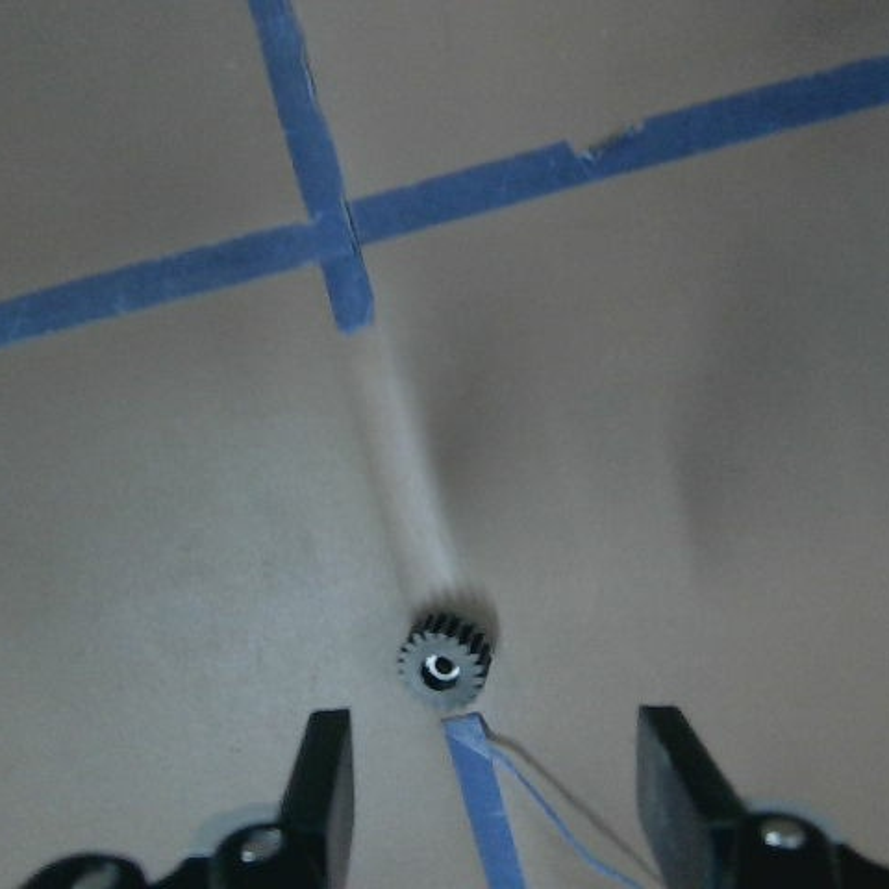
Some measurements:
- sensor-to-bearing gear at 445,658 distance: 217 millimeters
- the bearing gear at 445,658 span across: 22 millimeters
